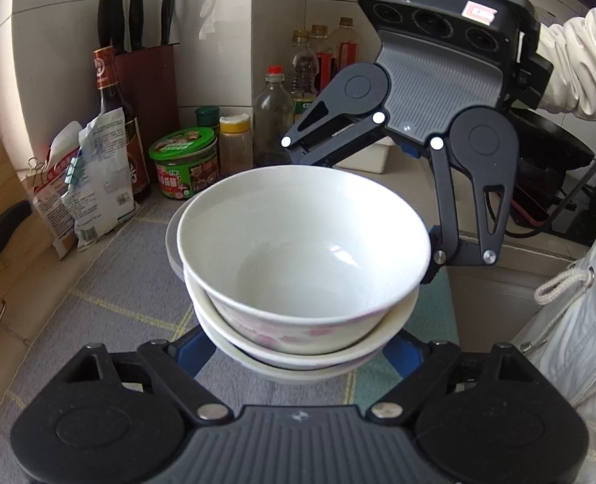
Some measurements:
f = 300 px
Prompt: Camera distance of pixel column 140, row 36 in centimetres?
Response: approx. 36.4 centimetres

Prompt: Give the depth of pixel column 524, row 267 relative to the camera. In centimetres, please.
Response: approx. 38.7 centimetres

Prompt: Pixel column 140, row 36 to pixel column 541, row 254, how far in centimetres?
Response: approx. 76.0 centimetres

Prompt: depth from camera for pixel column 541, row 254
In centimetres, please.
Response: approx. 36.0 centimetres

